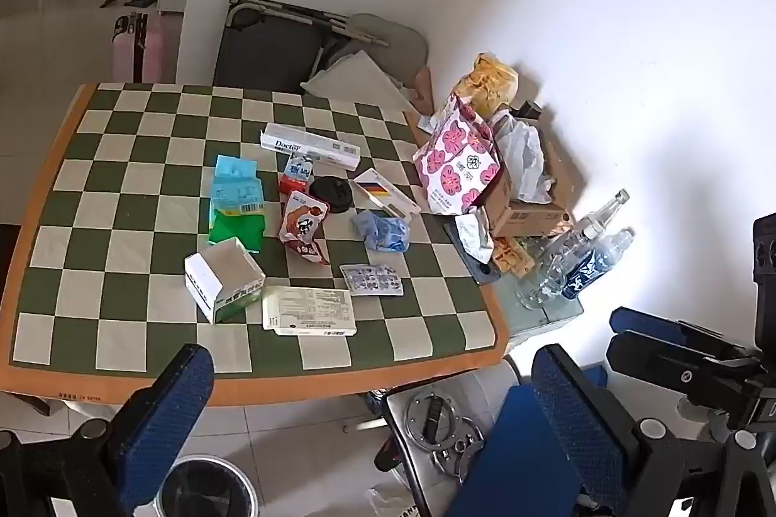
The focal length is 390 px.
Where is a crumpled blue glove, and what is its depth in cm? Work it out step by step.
Location: (382, 230)
Edges: (355, 228), (409, 235)
Apparent size = √((409 − 355)² + (235 − 228)²) = 54 px
Physical size ≈ 10.4 cm
Distance from the camera = focal length × physical size / apparent size = 390 × 10.4 / 54 = 75.1 cm
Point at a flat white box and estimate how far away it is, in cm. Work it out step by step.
Location: (310, 310)
Edges: (261, 311), (353, 311)
Apparent size = 353 − 261 = 92 px
Physical size ≈ 14.2 cm
Distance from the camera = focal length × physical size / apparent size = 390 × 14.2 / 92 = 60.2 cm
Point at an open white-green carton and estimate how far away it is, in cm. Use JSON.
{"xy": [224, 278], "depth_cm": 47.8}
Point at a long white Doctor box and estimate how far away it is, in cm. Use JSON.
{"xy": [310, 146], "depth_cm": 77.4}
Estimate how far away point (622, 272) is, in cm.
76.5
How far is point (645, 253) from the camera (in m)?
0.708
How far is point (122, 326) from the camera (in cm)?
44.8
